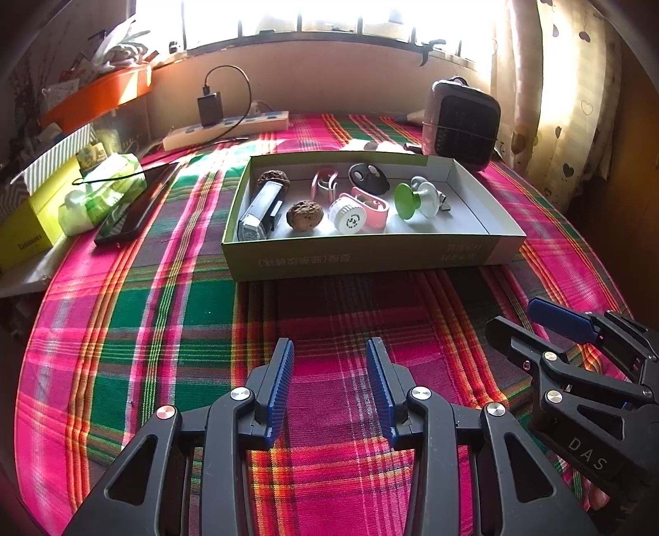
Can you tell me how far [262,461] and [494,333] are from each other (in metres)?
0.14

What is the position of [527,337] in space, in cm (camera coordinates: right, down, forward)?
(10.0, 2.9, 9.7)

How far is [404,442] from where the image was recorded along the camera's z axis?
0.210 feet

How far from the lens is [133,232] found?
0.654ft

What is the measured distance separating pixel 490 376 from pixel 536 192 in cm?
40.7

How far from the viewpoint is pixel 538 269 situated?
195 mm

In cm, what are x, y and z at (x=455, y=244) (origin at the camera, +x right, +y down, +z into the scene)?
(9.1, -2.5, 16.5)

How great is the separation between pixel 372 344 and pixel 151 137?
2.286 feet

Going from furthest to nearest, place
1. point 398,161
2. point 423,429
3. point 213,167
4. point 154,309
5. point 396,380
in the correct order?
1. point 213,167
2. point 398,161
3. point 154,309
4. point 396,380
5. point 423,429

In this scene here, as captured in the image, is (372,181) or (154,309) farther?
(372,181)

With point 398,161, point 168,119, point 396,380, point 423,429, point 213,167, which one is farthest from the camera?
point 168,119

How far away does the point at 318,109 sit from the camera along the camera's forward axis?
510 mm

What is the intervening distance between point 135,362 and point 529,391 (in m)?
0.26

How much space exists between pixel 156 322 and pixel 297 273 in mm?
109

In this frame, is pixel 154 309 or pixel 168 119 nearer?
pixel 154 309

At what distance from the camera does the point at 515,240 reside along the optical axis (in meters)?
0.17

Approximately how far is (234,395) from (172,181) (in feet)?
1.05

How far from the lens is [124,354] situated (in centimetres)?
12.8

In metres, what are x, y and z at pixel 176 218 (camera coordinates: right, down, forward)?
(-0.160, -0.065, 0.225)

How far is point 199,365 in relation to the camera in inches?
5.17

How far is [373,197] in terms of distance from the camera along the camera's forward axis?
0.21 meters

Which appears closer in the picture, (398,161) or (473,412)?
(473,412)

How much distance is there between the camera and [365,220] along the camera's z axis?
201mm
